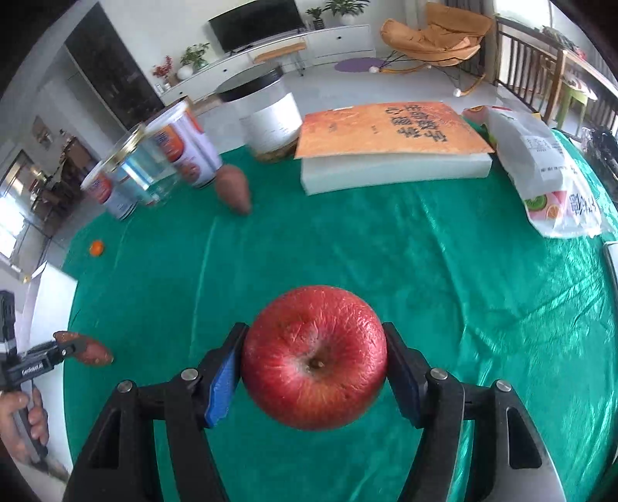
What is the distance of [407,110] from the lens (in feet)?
0.757

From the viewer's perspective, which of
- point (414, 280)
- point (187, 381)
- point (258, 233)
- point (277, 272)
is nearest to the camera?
point (187, 381)

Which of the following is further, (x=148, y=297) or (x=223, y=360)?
(x=148, y=297)

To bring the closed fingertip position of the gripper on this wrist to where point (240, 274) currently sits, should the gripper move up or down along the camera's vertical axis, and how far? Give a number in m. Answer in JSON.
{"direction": "up", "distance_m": 0.029}

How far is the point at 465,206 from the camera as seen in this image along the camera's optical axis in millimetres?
186

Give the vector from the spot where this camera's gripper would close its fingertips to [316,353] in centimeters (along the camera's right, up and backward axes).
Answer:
(0.0, 0.5, 4.7)

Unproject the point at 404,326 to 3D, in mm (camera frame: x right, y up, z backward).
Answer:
(66, -43, -159)

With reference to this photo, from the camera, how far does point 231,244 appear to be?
9.18 inches

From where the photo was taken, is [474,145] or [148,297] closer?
[474,145]

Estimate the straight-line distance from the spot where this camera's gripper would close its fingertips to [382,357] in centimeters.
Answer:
5.1

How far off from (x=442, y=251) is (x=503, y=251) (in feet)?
0.200

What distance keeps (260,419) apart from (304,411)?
0.356 feet

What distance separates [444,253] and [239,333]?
0.536 feet

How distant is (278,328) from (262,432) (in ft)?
0.410

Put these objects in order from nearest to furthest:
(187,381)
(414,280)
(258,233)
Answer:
1. (187,381)
2. (414,280)
3. (258,233)

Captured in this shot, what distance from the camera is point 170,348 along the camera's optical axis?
0.198m

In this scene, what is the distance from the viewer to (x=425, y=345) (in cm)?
14.9

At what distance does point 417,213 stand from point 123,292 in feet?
1.216

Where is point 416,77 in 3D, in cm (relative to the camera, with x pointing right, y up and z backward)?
(72.3, 132.7, -117.0)

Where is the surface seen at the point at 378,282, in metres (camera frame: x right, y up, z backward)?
(0.050, -0.013, -0.179)

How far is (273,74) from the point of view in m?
0.187

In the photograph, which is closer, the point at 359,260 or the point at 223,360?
the point at 223,360

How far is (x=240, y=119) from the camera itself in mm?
234

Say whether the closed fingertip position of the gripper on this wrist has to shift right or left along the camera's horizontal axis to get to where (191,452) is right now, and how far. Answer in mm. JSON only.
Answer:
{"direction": "left", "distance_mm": 31}

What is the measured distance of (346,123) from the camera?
232mm

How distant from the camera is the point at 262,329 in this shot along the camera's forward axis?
86mm

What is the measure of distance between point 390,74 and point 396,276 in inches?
72.62
